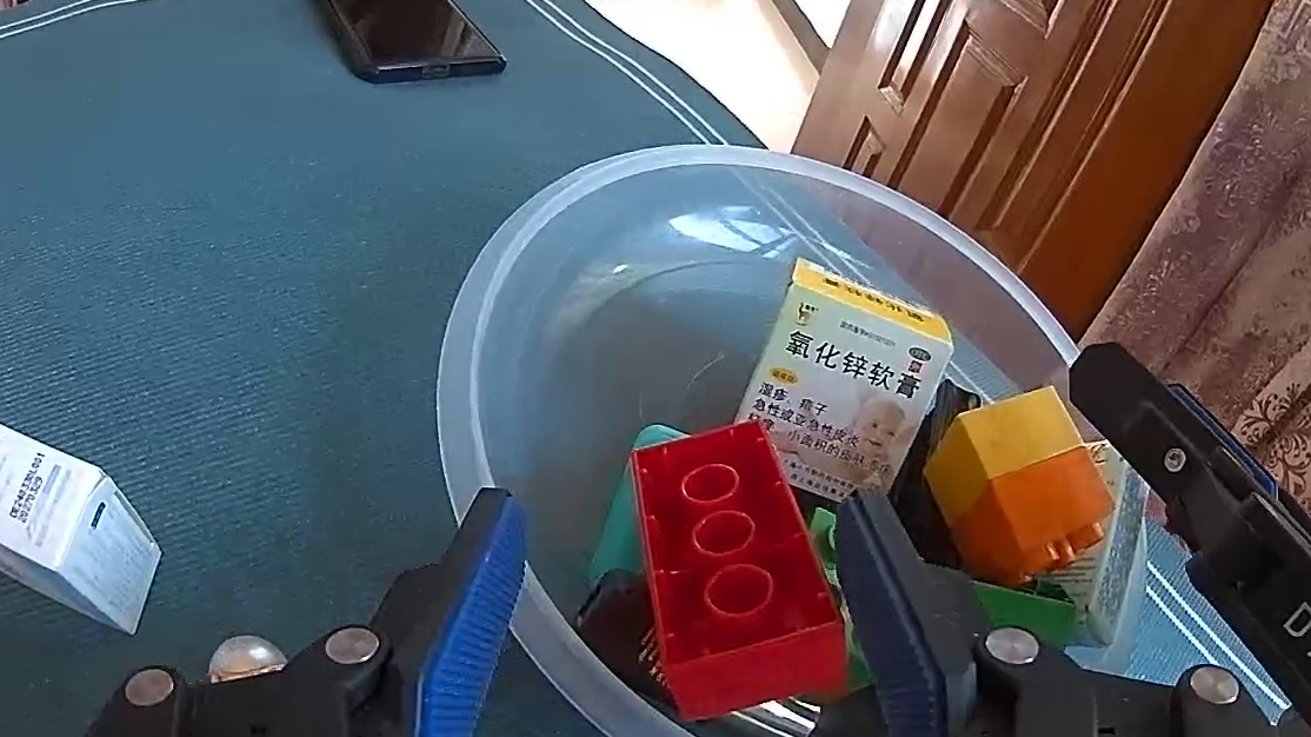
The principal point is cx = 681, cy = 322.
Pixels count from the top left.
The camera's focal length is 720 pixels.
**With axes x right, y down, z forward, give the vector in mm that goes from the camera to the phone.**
(-144, -162, 346)

